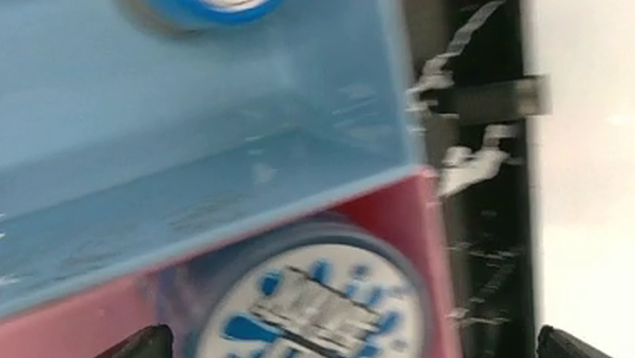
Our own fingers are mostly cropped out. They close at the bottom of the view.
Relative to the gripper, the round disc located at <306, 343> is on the left.
